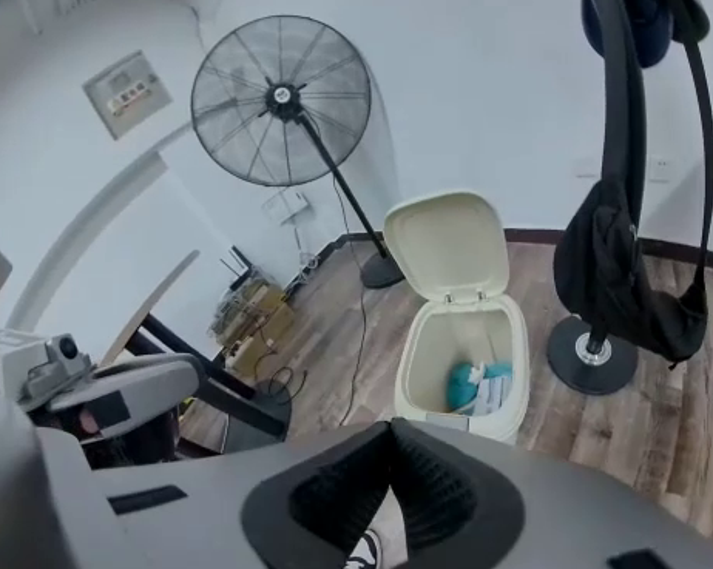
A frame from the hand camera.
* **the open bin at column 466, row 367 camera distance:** 60.2 centimeters
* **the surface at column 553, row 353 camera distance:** 58.3 centimeters
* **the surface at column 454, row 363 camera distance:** 60.8 centimeters
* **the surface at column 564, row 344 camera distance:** 57.9 centimeters
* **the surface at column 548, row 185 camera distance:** 76.8 centimeters
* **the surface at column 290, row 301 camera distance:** 195.8 centimeters
